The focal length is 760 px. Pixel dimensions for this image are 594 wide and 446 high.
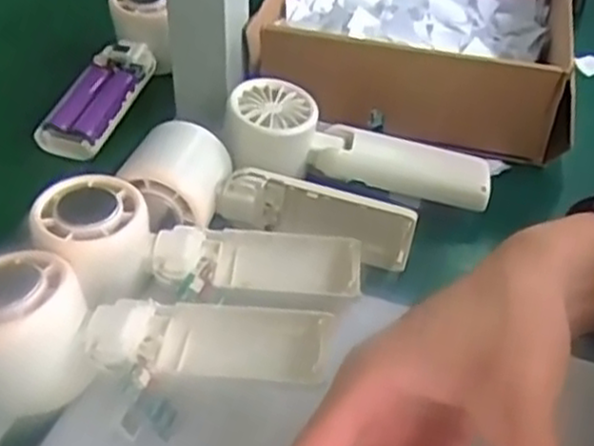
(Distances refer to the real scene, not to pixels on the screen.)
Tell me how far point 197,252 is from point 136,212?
0.039m

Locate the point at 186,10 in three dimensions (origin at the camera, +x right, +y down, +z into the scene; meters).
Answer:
(-0.068, -0.131, 0.475)

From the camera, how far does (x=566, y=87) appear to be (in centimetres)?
46.4

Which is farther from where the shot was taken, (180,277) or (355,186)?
(355,186)

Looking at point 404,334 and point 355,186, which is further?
point 355,186

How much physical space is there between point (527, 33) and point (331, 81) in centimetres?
18.5

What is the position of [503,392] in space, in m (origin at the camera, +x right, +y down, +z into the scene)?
(0.066, 0.054, 0.241)

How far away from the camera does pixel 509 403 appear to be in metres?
0.240

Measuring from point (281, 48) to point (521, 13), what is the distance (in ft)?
0.733

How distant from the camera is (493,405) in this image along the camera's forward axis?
0.785 feet

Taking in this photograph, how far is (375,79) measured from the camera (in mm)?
488

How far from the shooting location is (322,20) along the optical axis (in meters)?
0.538

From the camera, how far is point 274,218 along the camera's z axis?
43.8 centimetres

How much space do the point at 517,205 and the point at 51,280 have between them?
0.926ft

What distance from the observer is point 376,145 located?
1.533 feet

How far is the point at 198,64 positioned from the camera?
498mm

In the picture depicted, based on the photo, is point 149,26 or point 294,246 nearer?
point 294,246

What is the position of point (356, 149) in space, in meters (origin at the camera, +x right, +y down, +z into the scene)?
(0.036, -0.045, 0.460)

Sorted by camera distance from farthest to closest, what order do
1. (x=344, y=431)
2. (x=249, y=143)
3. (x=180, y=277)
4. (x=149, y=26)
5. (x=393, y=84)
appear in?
(x=149, y=26) → (x=393, y=84) → (x=249, y=143) → (x=180, y=277) → (x=344, y=431)

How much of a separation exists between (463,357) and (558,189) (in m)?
0.277

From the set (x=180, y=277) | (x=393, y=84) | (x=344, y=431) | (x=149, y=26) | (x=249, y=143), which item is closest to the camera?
(x=344, y=431)

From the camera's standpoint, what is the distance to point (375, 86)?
491mm

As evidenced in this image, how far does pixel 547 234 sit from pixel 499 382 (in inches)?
2.99
